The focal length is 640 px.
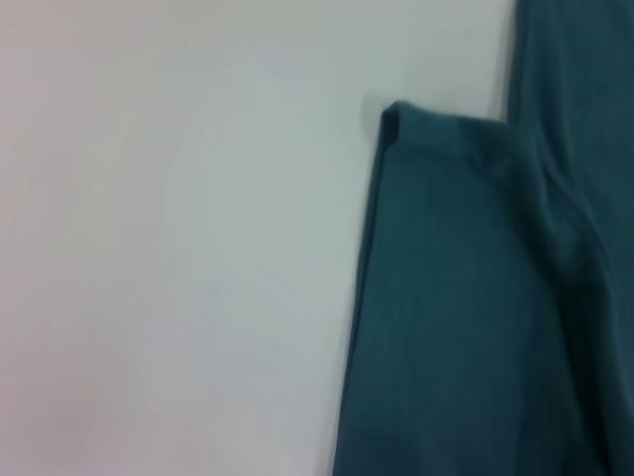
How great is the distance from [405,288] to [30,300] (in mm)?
128

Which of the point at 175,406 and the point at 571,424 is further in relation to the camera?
the point at 571,424

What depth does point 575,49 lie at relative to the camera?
0.321 metres

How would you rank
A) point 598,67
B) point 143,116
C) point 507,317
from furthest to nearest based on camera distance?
1. point 598,67
2. point 507,317
3. point 143,116

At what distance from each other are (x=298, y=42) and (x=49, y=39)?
0.093m

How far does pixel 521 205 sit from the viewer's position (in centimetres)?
27.3

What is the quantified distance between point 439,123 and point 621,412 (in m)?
0.133

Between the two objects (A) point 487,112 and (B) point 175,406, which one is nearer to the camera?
(B) point 175,406

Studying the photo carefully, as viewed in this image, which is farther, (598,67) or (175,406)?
(598,67)

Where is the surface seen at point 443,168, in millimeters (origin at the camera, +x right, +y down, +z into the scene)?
(53, -29, 270)

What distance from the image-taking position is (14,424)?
179mm

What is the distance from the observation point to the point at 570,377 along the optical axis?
0.258m

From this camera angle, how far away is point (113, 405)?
0.627ft

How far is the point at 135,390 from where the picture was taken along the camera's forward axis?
19.5 cm

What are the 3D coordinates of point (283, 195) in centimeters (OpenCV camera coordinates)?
(-1.2, -1.6, 23.6)

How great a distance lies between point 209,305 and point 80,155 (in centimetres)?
6.4

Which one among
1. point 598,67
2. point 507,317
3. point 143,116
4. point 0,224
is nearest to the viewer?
point 0,224

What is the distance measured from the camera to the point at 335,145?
0.252 metres

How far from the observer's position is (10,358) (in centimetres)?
18.4

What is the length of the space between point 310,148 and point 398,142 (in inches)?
1.52

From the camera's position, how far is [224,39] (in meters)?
0.246

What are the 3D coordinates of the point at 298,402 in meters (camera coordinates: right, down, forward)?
(-0.006, 0.054, 0.214)

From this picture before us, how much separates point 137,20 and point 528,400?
8.01 inches
